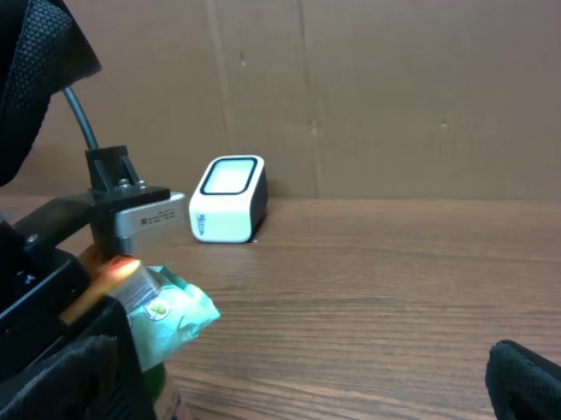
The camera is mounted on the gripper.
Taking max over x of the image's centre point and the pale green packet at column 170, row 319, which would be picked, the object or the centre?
the centre
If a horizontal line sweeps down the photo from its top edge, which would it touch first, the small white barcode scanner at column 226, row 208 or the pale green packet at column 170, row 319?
the small white barcode scanner
